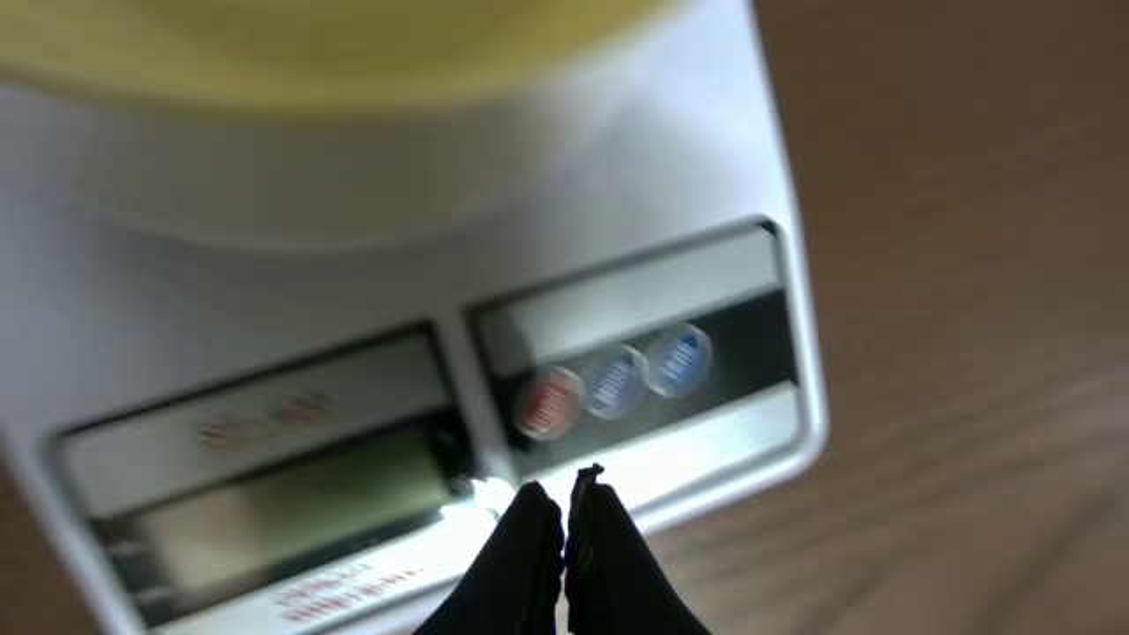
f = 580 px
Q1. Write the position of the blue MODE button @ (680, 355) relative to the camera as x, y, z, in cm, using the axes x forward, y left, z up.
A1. (12.1, -2.3, -0.8)

